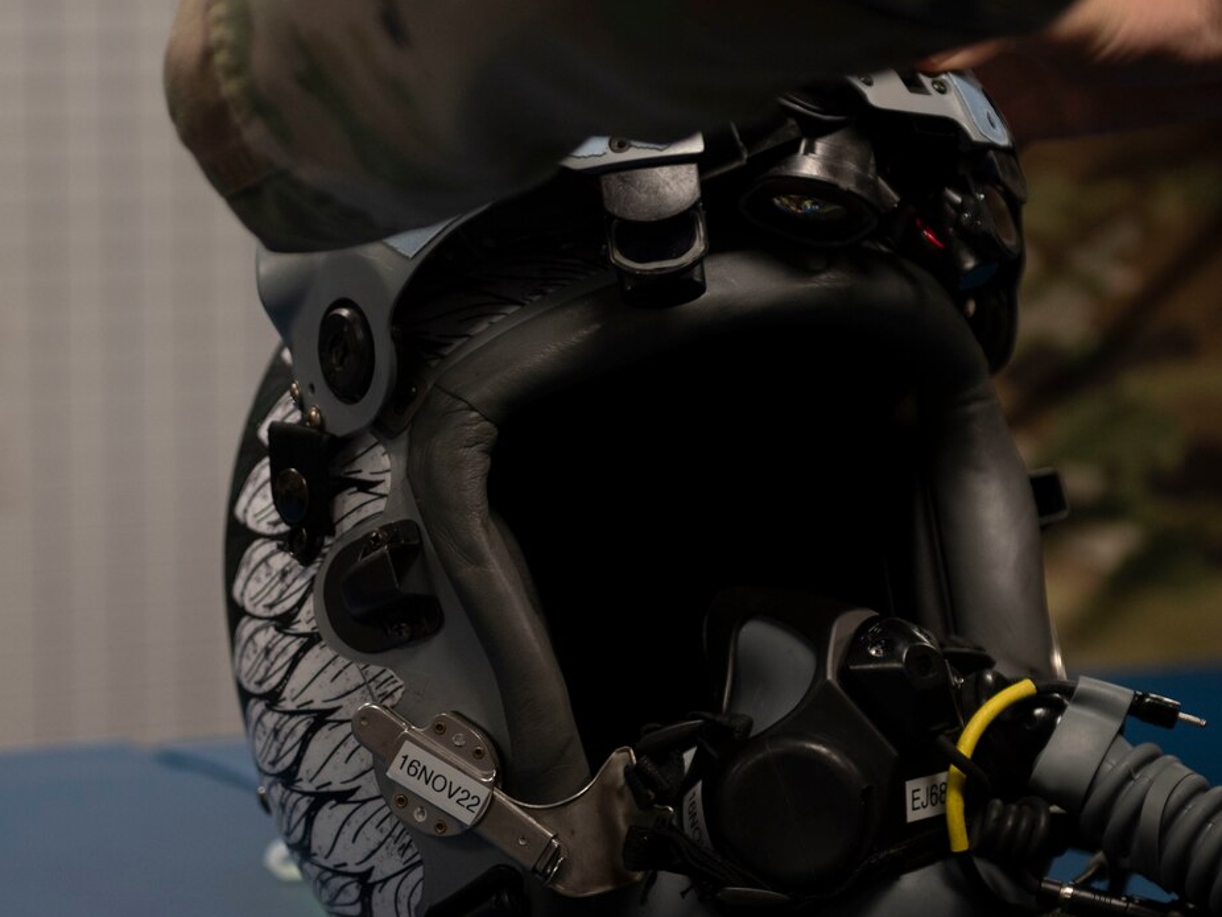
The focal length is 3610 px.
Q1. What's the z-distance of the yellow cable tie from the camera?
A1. Approximately 107 cm.

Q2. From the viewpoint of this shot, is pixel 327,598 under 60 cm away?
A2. No.

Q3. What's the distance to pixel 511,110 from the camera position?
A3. Depth: 85 cm.

